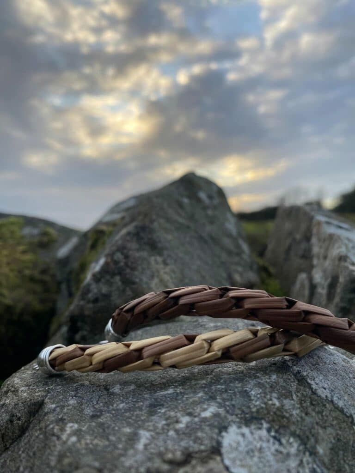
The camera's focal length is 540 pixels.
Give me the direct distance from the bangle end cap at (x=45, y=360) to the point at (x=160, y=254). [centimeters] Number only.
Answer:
7.5
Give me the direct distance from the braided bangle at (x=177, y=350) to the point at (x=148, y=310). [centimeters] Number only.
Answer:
1.8
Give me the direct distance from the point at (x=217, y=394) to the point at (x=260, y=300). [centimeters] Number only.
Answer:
2.3
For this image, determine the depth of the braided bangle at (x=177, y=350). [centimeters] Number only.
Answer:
11.9
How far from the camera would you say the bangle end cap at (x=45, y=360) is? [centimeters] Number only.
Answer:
13.2
